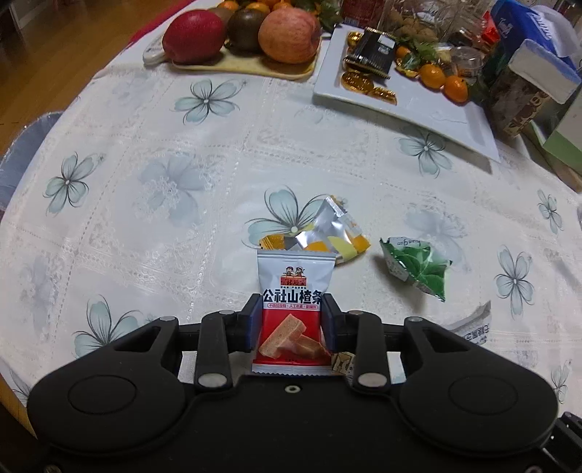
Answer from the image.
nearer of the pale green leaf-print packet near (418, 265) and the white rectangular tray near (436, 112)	The pale green leaf-print packet.
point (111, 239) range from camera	199mm.
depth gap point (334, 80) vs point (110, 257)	80mm.
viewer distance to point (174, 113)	255mm.
